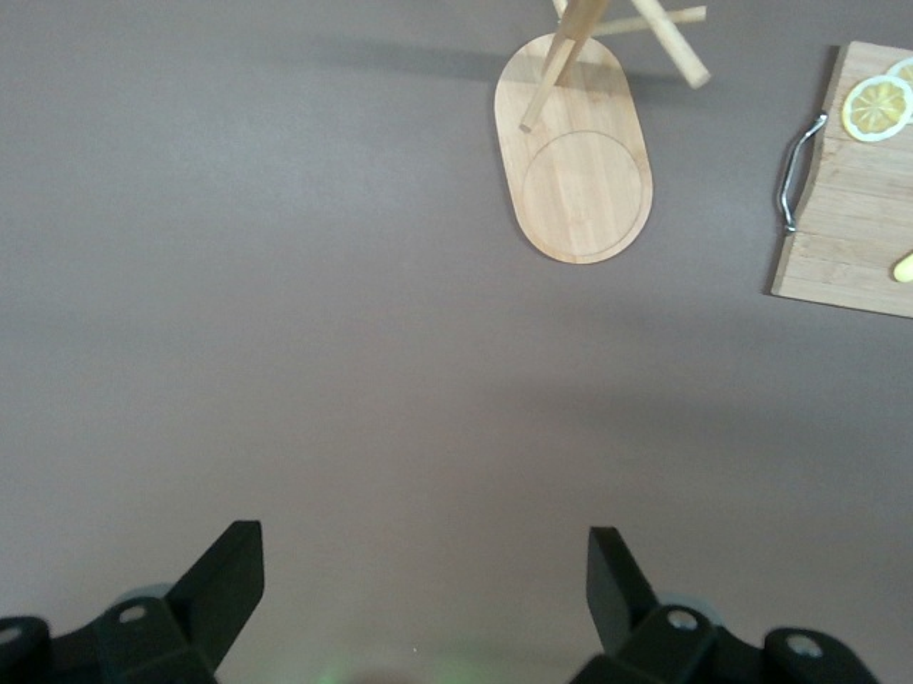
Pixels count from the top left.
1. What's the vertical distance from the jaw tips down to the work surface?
0.429 metres
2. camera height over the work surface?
0.576 metres
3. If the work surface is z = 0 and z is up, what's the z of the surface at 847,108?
0.018 metres
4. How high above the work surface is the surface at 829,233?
0.015 metres
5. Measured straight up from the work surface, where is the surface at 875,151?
0.015 metres
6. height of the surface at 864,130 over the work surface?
0.018 metres
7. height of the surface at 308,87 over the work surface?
0.000 metres
